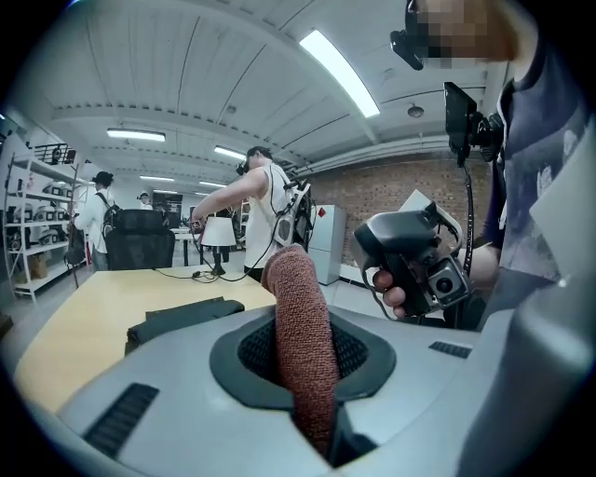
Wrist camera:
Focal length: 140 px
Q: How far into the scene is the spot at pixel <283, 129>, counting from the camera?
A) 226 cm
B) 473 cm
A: A)
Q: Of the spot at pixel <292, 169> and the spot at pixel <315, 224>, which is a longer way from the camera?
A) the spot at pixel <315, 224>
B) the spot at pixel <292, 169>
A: B)
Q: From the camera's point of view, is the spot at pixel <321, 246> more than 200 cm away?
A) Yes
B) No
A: A)
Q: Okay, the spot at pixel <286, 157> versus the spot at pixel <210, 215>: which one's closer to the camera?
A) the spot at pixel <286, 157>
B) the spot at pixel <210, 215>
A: B)
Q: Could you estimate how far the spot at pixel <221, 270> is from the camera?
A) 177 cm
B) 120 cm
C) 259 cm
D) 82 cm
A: D)
